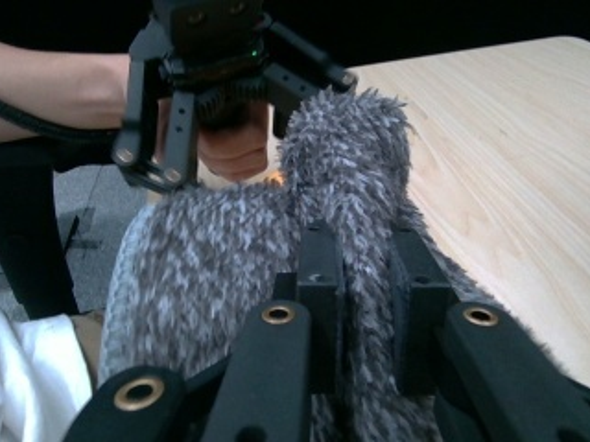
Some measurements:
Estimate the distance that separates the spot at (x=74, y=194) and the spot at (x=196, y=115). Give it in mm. 1585
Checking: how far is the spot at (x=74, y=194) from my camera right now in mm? 1567
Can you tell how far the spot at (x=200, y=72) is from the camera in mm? 192
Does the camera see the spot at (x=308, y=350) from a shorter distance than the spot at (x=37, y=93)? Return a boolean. true
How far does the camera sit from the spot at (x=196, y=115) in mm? 196
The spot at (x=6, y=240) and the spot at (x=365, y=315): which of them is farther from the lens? spot at (x=6, y=240)
